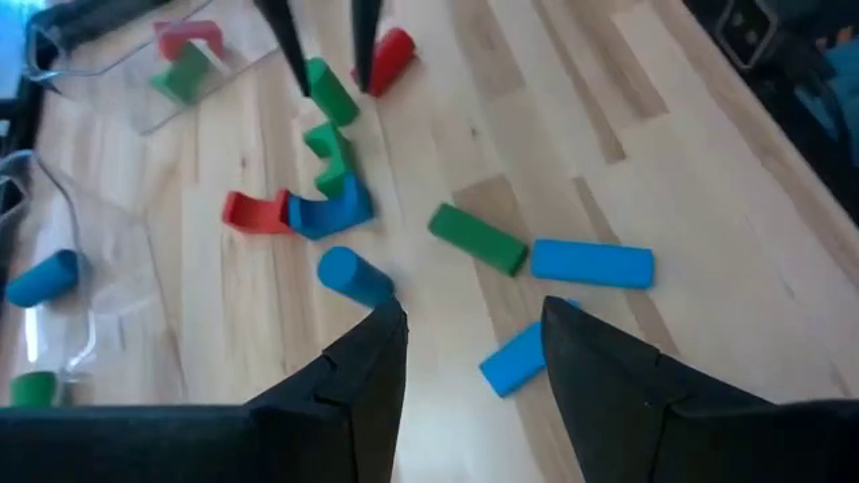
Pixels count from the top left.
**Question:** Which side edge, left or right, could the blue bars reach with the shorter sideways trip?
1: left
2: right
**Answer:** 2

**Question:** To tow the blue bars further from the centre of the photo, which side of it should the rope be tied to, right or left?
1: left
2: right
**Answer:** 2

